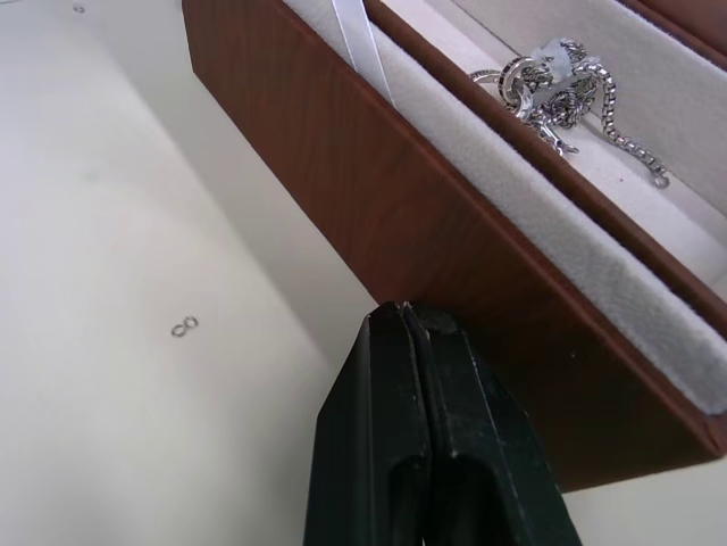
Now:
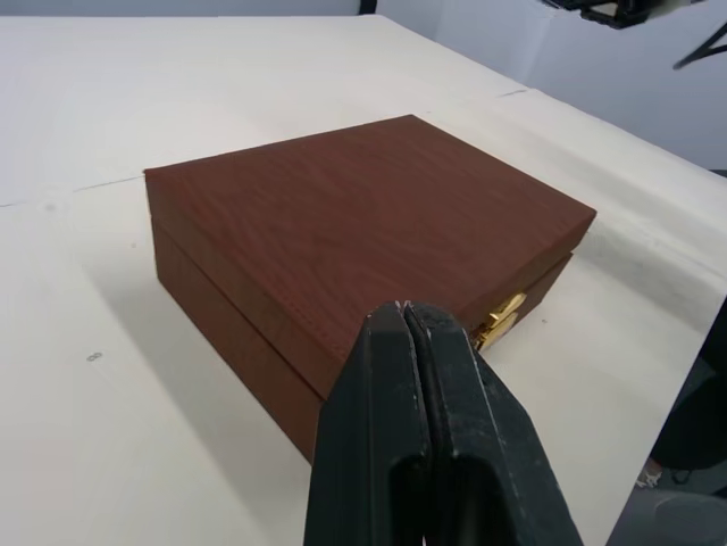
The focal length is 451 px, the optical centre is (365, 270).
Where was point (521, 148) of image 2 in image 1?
out of view
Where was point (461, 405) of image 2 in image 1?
on the gripper
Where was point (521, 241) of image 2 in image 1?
out of view
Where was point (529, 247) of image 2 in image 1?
out of view
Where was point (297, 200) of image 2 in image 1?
out of view
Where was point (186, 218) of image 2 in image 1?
out of view
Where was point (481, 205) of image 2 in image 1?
out of view
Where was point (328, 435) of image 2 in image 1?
on the gripper
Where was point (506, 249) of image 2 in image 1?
out of view
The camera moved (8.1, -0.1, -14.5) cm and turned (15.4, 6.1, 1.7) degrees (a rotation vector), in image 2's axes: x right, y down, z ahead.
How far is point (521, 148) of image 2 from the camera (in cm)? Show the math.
Match in image 1: out of view, so can't triangulate
Depth ≈ 58.1 cm
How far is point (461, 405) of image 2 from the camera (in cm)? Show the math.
Match in image 1: it moves with the camera, so can't triangulate
Depth ≈ 6.2 cm
